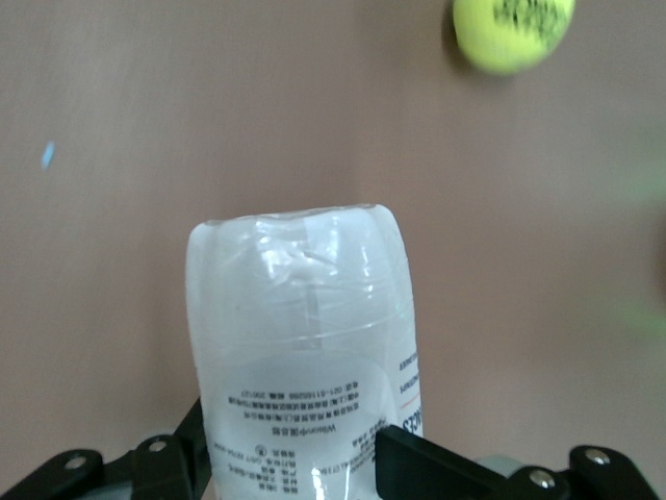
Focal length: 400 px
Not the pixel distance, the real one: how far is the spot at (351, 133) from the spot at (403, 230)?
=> 7.3 centimeters
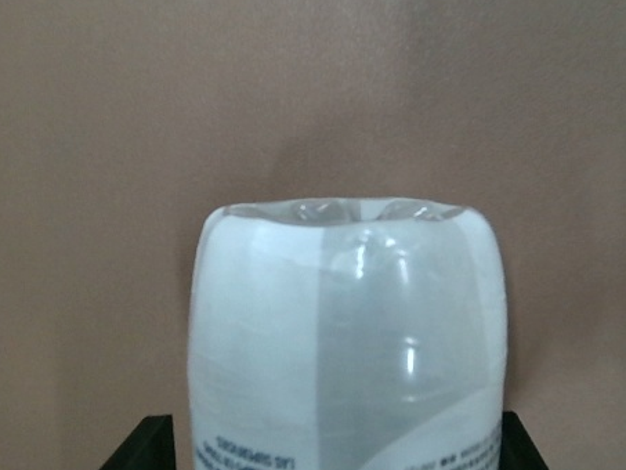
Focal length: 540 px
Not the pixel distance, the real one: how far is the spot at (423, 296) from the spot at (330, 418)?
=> 3.3 centimeters
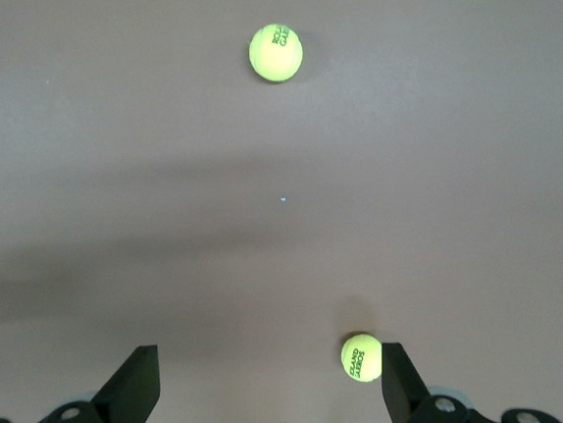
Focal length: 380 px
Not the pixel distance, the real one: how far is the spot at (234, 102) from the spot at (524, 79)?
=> 40.8 centimeters
